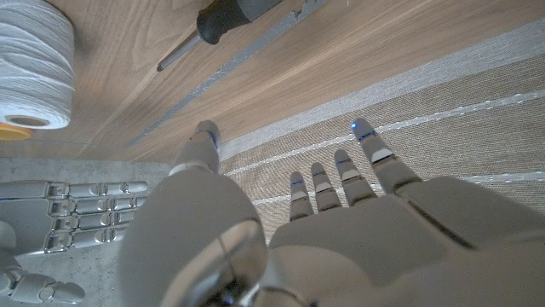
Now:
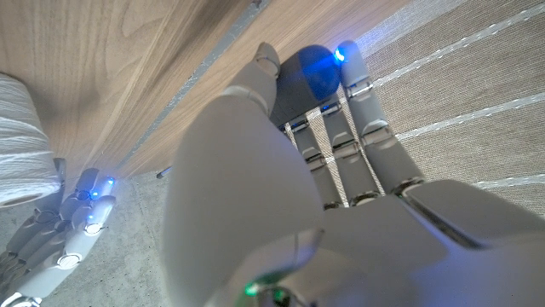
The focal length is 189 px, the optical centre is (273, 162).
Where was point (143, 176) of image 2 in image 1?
[146, 165]
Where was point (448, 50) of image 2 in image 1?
[470, 109]
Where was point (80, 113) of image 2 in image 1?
[110, 74]
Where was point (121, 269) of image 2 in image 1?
[94, 252]
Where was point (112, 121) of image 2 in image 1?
[136, 93]
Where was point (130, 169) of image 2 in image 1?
[138, 152]
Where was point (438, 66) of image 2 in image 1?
[459, 122]
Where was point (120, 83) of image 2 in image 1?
[155, 55]
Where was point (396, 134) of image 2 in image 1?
hidden
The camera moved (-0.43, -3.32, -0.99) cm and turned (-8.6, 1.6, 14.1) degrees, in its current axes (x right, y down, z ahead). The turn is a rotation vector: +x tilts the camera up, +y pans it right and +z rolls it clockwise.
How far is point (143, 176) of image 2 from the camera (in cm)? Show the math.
In image 1: (146, 165)
Lens distortion: small
Without the rotation = (146, 165) rotated by (8.6, -1.6, -14.1) degrees = (140, 169)
Parallax in y = 169 - 176 = -7 px, too small to triangulate
Depth by eye ≈ 89.7 cm
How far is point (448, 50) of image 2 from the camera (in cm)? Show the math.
In image 1: (470, 109)
Lens distortion: small, but non-square pixels can throw off triangulation
Depth by eye ≈ 30.3 cm
